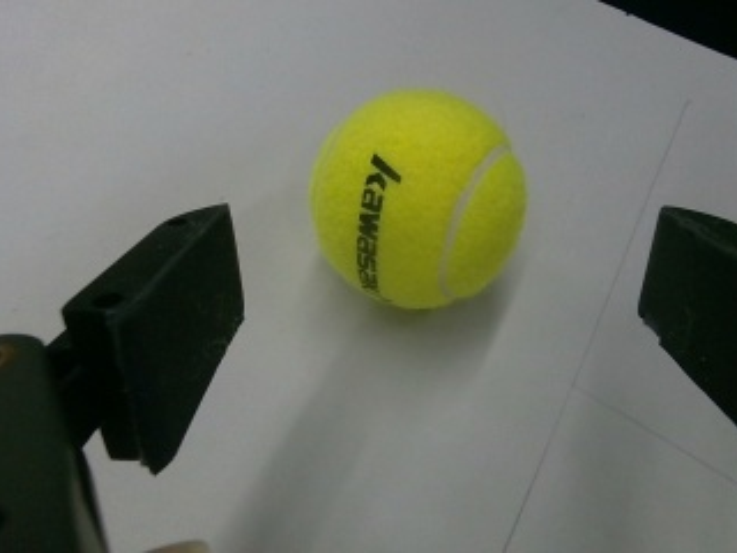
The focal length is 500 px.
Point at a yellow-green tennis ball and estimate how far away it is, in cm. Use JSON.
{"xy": [418, 178], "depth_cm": 12.7}
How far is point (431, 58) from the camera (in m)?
0.254
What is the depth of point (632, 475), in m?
0.155
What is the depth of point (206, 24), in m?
0.246
